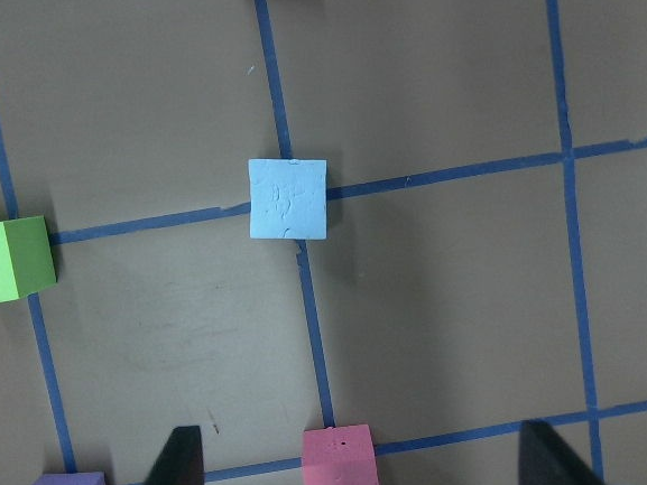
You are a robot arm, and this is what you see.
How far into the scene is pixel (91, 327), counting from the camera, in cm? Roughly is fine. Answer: Maybe 46 centimetres.
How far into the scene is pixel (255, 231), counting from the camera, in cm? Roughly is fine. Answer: Maybe 39 centimetres.
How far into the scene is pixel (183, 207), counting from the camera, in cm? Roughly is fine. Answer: Maybe 45 centimetres.
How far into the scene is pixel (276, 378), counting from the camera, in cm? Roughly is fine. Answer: Maybe 47 centimetres.
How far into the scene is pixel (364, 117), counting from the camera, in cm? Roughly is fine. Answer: Maybe 44 centimetres.
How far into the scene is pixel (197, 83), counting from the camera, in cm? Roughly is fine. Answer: Maybe 44 centimetres.
